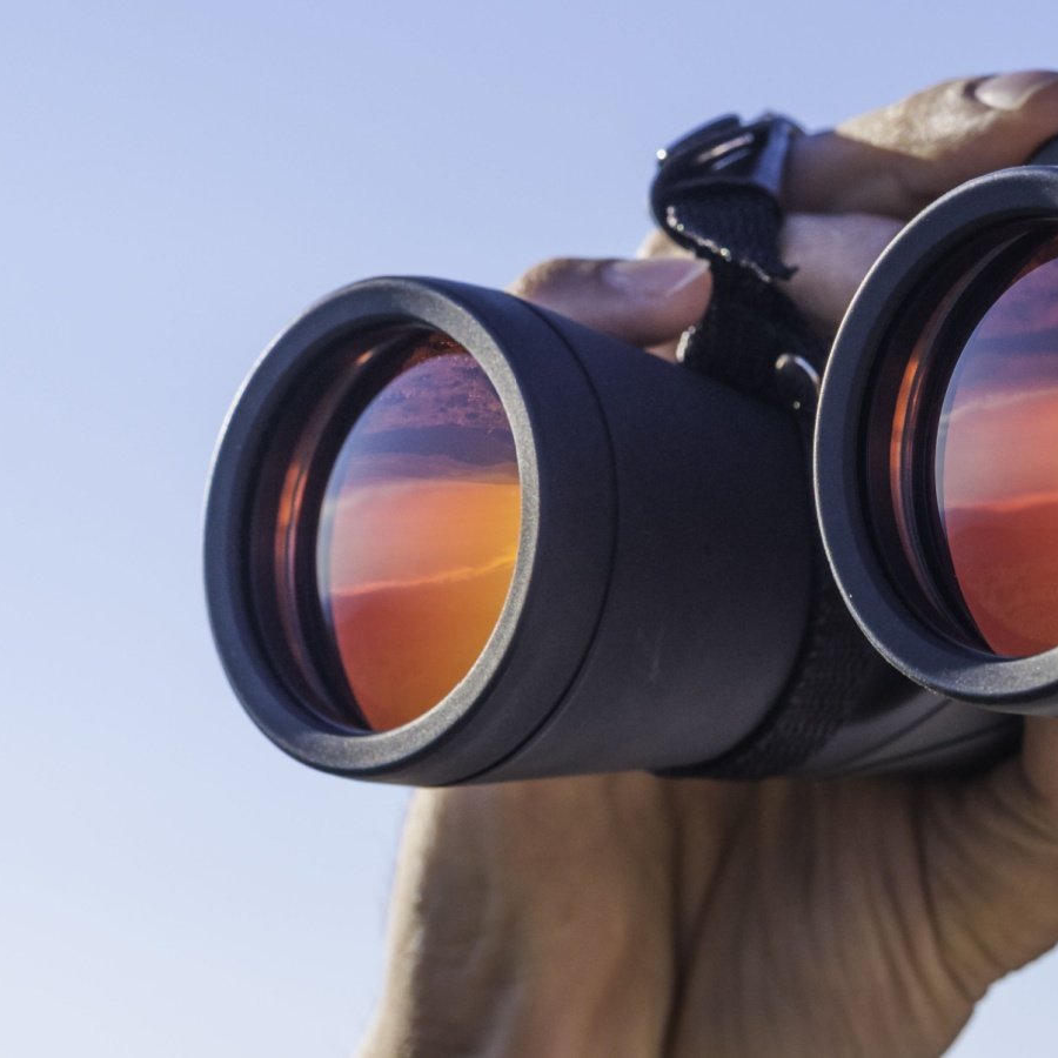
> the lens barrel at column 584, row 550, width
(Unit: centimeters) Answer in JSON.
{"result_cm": 5.7}
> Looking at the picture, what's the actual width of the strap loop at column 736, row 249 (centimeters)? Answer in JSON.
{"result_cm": 1.5}
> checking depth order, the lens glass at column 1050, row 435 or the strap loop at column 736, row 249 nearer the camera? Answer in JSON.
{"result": "lens glass"}
